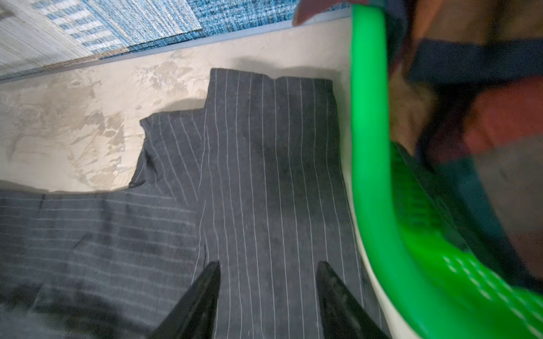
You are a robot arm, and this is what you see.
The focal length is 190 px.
**Question:** Assuming x increases rightward, does the plaid shirt at <485, 117> have a smaller x-coordinate than the image's centre pixel?
**Answer:** No

**Question:** If the camera turned away from the green basket at <367, 147> by mistake, from which edge of the view would the green basket at <367, 147> leave, left or right?
**Answer:** Right

